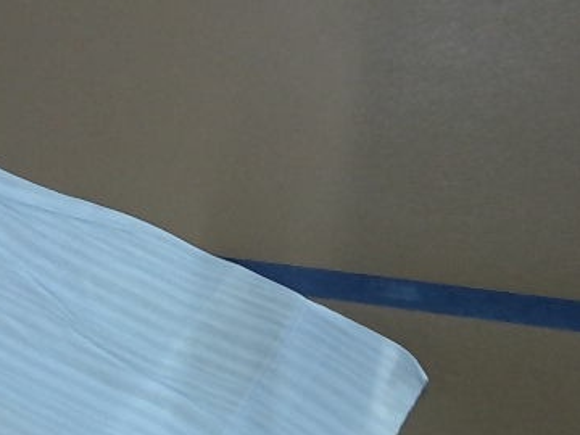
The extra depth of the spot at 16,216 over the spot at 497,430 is 42 millimetres.
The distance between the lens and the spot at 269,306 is 252 millimetres.
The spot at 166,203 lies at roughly 268 millimetres from the camera.
